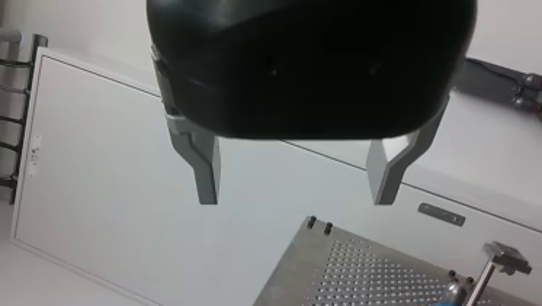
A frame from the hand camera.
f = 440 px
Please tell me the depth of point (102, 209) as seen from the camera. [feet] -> 4.7 feet
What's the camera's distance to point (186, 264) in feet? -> 4.5 feet
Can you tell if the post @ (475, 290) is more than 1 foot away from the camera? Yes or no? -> Yes
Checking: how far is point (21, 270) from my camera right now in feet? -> 4.6 feet
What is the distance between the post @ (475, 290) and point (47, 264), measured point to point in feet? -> 4.5 feet
